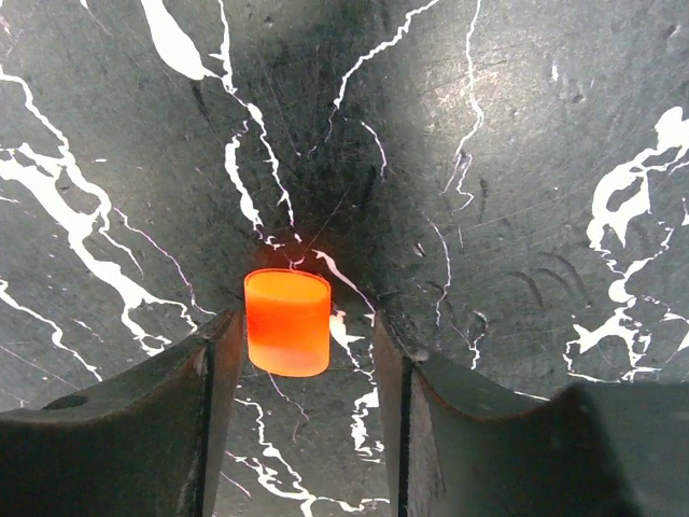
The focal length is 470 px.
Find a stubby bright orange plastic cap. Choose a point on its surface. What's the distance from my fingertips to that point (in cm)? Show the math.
Where the fingertips would meet: pixel (305, 318), depth ≈ 14.9 cm
Stubby bright orange plastic cap: pixel (286, 293), depth ≈ 14.0 cm
Ahead = object depth − fingertip depth = 14.0 − 14.9 = -0.9 cm
Right of the fingertips ≈ -0.5 cm
Down from the fingertips ≈ -0.9 cm
Straight-line distance = √(ahead² + right² + down²) = √((-0.9)² + (-0.5)² + (-0.9)²) = 1.4 cm
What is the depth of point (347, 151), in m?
0.122
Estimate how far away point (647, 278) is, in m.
0.145
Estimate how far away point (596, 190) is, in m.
0.128
